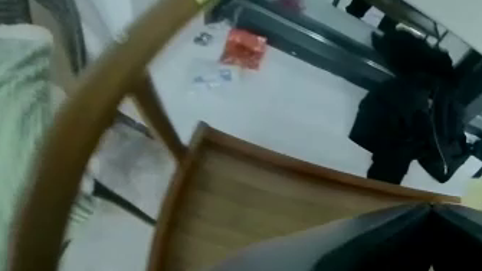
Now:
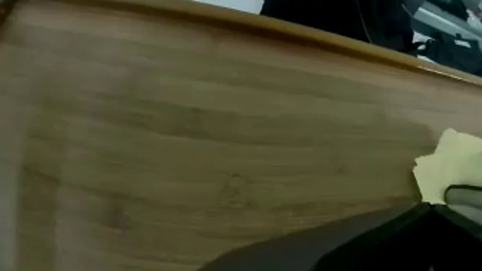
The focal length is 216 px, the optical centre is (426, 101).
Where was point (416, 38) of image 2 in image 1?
[467, 139]
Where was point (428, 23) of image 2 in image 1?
[475, 125]
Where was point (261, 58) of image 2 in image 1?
hidden
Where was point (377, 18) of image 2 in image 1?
[445, 130]
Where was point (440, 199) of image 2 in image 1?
out of view
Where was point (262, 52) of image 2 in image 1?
hidden
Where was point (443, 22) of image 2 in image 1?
out of view
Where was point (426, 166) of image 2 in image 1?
out of view
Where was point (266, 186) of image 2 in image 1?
out of view
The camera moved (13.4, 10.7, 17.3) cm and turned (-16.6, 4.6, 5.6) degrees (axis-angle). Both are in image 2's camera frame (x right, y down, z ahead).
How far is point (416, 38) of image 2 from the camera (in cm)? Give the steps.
In image 1: (467, 139)
Lens distortion: small
Corrected for the turn = (467, 139) rotated by (16.6, -4.6, -5.6) degrees = (449, 73)
Disparity in y = 73 - 38 = 35 px
Pixels from centre = 73 - 101 = -28 px
Depth = (focal length * move down - pixels from centre * move ahead) / disparity = (216 * 10.7 - (-28) * 17.3) / 35 = (2311.2 - (-484.4)) / 35 = 2795.6 / 35 = 79.9 cm
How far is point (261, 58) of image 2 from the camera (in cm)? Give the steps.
In image 1: hidden, so can't triangulate
Depth by eye ~ 14.2 cm
